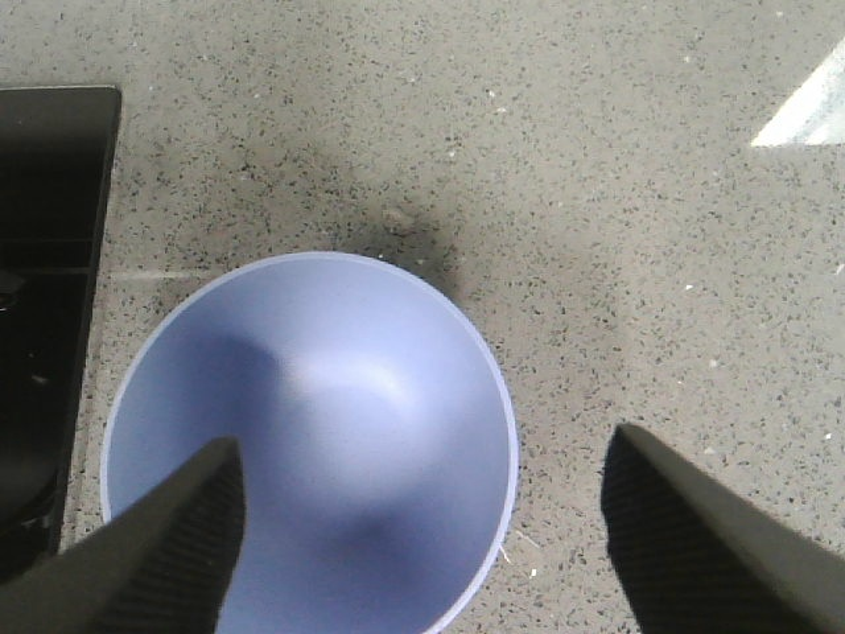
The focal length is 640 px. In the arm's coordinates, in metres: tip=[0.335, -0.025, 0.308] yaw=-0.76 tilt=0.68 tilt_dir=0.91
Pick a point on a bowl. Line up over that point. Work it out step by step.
Bowl: pixel (359, 390)
Spot straight below the gripper: (459, 500)
Gap right in the picture ≈ -0.045 m
Gap up in the picture ≈ 0.051 m
Picture right, in the arm's axes = (cos(yaw), sin(yaw)) = (cos(-0.76), sin(-0.76)) = (0.725, -0.689)
Picture up, in the arm's axes = (-sin(yaw), cos(yaw)) = (0.689, 0.725)
Move = gap right · picture right + gap up · picture up = -0.045 · (0.725, -0.689) + 0.051 · (0.689, 0.725) = (0.003, 0.068) m
Target = tip + move = (0.335, -0.025) + (0.003, 0.068) = (0.338, 0.043) m
Distance to move = √(0.003² + 0.068²) = 0.068 m
Lined up before the move (within 0.02 m)? 0.068 ≥ 0.02, so no
